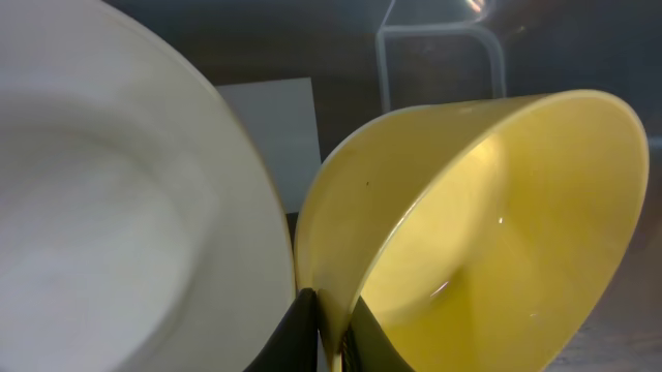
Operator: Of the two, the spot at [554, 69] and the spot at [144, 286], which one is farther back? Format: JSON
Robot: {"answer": "spot at [554, 69]"}
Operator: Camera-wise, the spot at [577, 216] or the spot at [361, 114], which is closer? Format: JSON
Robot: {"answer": "spot at [577, 216]"}
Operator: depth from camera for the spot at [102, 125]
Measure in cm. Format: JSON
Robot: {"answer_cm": 14.3}
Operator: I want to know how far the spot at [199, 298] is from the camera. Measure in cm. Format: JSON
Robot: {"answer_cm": 15.1}
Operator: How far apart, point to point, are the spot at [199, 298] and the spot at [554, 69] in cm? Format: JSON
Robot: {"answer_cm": 24.3}
